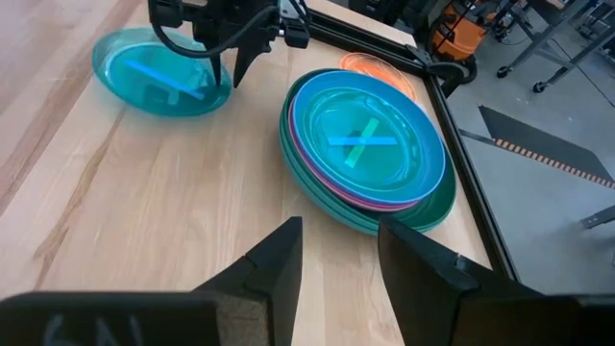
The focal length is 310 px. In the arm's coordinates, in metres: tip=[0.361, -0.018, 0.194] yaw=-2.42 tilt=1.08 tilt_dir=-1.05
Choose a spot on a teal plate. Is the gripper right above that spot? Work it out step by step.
Teal plate: pixel (163, 82)
Where the gripper would land: (234, 343)
Gap right in the picture ≈ -0.131 m
Gap up in the picture ≈ 0.269 m
Picture right, in the arm's axes = (cos(yaw), sin(yaw)) = (cos(-2.42), sin(-2.42)) = (-0.751, -0.661)
Picture up, in the arm's axes = (-sin(yaw), cos(yaw)) = (0.661, -0.751)
Move = gap right · picture right + gap up · picture up = -0.131 · (-0.751, -0.661) + 0.269 · (0.661, -0.751) = (0.276, -0.115) m
Target = tip + move = (0.361, -0.018) + (0.276, -0.115) = (0.637, -0.133) m
Length of the move = √(0.276² + (-0.115)²) = 0.299 m
Lined up (within 0.02 m)? 0.299 ≥ 0.02, so no
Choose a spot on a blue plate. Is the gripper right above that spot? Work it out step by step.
Blue plate: pixel (370, 142)
Where the gripper would land: (234, 343)
Gap right in the picture ≈ 0.125 m
Gap up in the picture ≈ 0.223 m
Picture right, in the arm's axes = (cos(yaw), sin(yaw)) = (cos(-2.42), sin(-2.42)) = (-0.751, -0.661)
Picture up, in the arm's axes = (-sin(yaw), cos(yaw)) = (0.661, -0.751)
Move = gap right · picture right + gap up · picture up = 0.125 · (-0.751, -0.661) + 0.223 · (0.661, -0.751) = (0.054, -0.250) m
Target = tip + move = (0.361, -0.018) + (0.054, -0.250) = (0.415, -0.268) m
Length of the move = √(0.054² + (-0.250)²) = 0.256 m
Lined up (within 0.02 m)? 0.256 ≥ 0.02, so no
